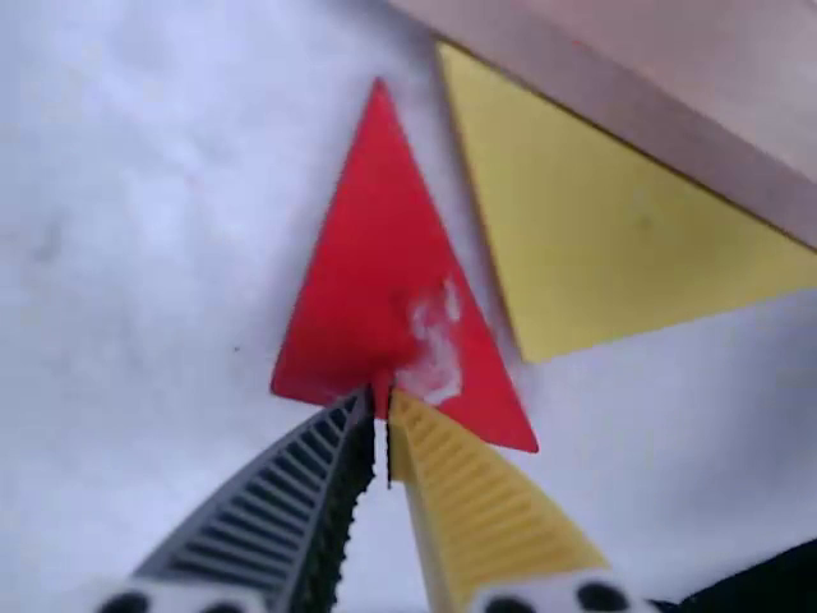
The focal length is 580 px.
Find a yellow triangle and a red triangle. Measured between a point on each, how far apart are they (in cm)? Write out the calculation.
Yellow triangle: at (600, 244), depth ≈ 11.7 cm
Red triangle: at (384, 294), depth ≈ 12.1 cm
Offset across the image ≈ 4.5 cm
Depth offset = 12.1 - 11.7 = 0.4 cm
Distance = √(offset across the image² + depth offset²) = √(4.5² + 0.4²) = 4.5 cm
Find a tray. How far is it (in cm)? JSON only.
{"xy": [638, 115], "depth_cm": 10.5}
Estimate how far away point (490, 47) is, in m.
0.099
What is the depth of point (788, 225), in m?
0.116
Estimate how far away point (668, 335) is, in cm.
13.7
